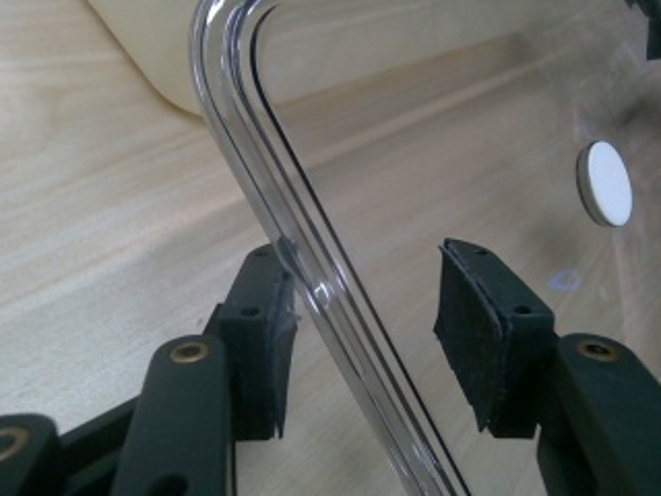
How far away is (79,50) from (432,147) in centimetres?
15.2

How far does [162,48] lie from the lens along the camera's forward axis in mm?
145

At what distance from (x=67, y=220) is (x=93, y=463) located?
0.092 meters

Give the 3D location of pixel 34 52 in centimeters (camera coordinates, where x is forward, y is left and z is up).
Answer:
(15.2, 10.2, 6.7)

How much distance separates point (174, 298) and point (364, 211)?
0.081 metres

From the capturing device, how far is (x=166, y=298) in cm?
13.1

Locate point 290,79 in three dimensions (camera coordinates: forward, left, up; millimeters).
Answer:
(169, 15, 64)

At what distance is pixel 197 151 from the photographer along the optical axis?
160 millimetres

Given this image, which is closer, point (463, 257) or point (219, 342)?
point (219, 342)

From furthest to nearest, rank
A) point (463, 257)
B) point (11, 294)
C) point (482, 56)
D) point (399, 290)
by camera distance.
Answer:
point (482, 56) → point (399, 290) → point (11, 294) → point (463, 257)

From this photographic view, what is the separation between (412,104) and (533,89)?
0.111 meters

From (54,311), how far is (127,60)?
10.0 cm

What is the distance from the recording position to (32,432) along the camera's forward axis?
2.09 inches

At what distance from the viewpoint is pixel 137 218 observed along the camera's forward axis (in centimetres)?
13.9

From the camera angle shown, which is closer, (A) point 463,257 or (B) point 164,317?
(A) point 463,257

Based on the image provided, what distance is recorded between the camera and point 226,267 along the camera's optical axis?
0.143 meters

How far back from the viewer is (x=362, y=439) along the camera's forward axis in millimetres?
134

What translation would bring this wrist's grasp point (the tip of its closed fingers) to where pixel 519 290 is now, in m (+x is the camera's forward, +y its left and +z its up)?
(-0.033, -0.026, 0.000)

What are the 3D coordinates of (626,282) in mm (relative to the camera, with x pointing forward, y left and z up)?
(233, -153, -18)

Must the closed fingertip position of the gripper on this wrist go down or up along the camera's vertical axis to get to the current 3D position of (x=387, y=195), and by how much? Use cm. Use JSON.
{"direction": "up", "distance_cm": 2.9}

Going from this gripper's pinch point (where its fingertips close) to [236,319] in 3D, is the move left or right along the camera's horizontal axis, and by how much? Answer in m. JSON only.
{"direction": "left", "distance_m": 0.023}

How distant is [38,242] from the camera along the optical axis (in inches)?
4.88

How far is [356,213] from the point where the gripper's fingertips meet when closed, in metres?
0.065

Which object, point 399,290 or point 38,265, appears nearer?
point 38,265

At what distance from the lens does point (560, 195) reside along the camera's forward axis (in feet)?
0.792

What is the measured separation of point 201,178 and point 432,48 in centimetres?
15.3

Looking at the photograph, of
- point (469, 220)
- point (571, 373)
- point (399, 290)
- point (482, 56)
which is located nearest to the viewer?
point (571, 373)
